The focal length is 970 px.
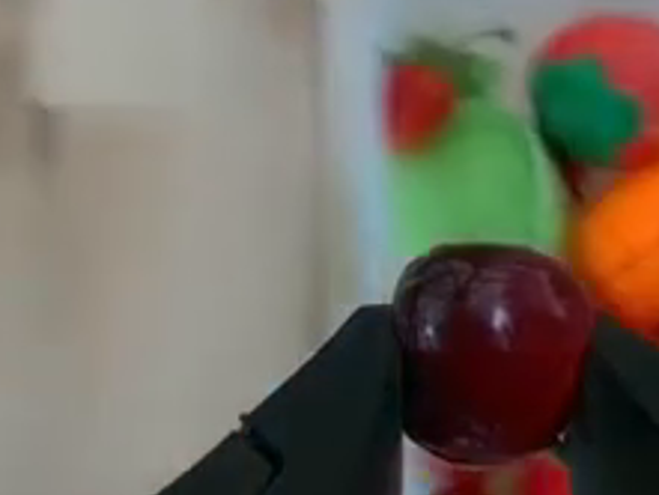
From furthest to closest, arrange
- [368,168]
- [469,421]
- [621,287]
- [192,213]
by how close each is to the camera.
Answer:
[192,213], [621,287], [368,168], [469,421]

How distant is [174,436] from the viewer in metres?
0.263

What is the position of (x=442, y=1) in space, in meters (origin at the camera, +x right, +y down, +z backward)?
(0.030, -0.064, -0.247)

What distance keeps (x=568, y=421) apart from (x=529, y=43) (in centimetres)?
18.7

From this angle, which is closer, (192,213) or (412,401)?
(412,401)

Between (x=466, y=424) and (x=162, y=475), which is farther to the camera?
(x=162, y=475)

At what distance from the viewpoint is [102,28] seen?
0.304 m

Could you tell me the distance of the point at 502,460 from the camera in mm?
100

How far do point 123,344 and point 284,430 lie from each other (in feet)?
0.664

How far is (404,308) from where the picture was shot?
0.099 meters

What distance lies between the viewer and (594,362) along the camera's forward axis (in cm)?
9.1

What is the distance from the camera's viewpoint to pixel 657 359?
0.295 ft

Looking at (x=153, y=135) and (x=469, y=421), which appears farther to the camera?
(x=153, y=135)

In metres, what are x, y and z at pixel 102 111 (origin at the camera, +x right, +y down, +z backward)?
(-0.068, -0.041, -0.294)

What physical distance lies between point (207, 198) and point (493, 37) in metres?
0.096

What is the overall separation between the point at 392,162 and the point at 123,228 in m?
0.090

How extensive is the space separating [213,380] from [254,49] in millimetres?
106

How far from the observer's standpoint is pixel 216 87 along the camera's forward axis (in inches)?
11.85

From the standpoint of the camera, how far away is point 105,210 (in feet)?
0.931

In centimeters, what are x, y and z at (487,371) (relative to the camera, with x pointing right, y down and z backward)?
(1.5, 1.2, -9.4)

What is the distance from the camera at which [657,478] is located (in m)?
0.074

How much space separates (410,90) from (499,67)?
0.035m

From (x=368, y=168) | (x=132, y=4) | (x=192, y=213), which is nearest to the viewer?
(x=368, y=168)
